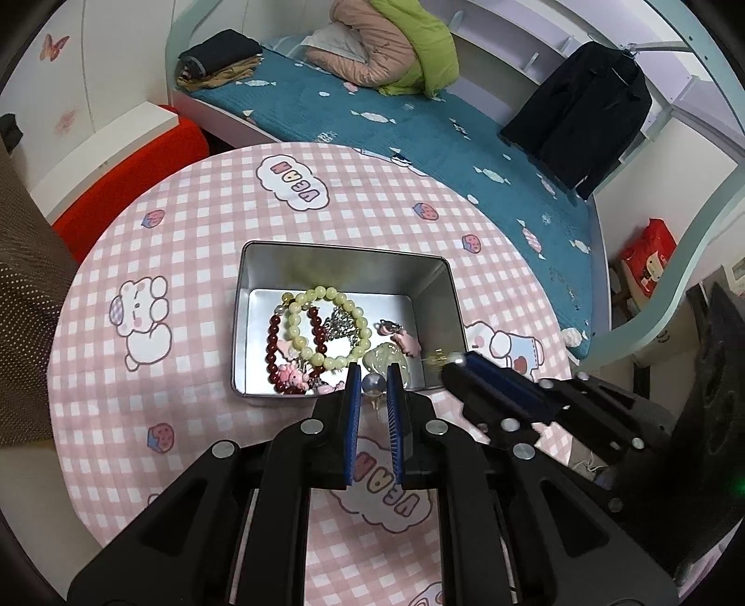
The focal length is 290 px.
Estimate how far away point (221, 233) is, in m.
0.233
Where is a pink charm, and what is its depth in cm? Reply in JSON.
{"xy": [409, 346], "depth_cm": 23.6}
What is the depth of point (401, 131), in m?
0.915
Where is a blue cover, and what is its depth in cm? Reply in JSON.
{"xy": [296, 99], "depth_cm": 83.0}
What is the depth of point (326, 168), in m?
0.307
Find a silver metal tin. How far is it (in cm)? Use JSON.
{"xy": [407, 289], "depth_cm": 25.0}
